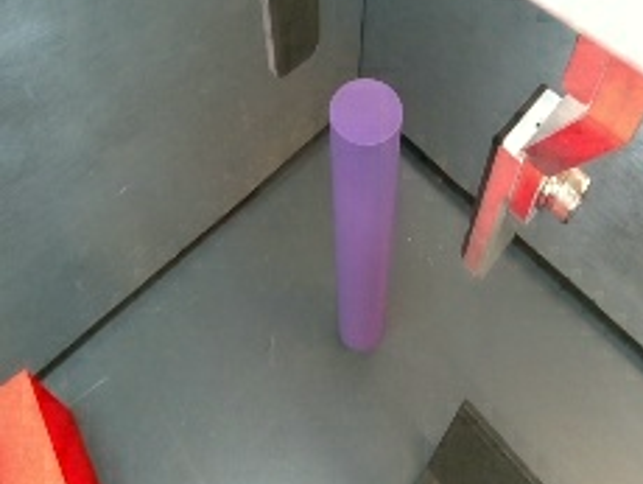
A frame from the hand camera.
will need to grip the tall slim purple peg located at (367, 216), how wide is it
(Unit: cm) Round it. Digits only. 3
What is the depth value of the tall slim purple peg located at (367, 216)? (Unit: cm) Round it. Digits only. 21
